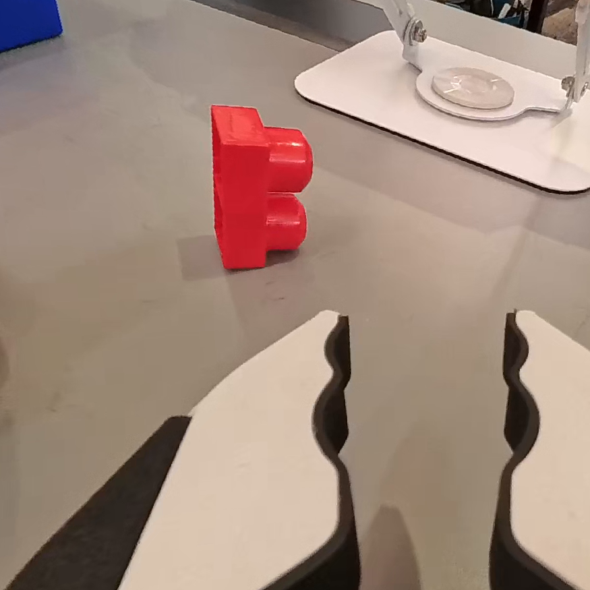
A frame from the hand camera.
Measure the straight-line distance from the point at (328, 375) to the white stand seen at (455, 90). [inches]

~14.1 inches

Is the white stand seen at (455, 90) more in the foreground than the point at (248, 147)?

nope

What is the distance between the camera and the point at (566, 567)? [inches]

2.3 inches or so.

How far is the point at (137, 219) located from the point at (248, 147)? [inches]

That's roughly 3.8 inches.

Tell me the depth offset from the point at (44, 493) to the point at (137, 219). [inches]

It's 4.4 inches deeper.

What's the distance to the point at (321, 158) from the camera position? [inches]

Maybe 13.8 inches.

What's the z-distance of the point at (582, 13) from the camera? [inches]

It's roughly 10.9 inches from the lens.

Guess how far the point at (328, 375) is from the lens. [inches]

Depth: 4.0 inches.

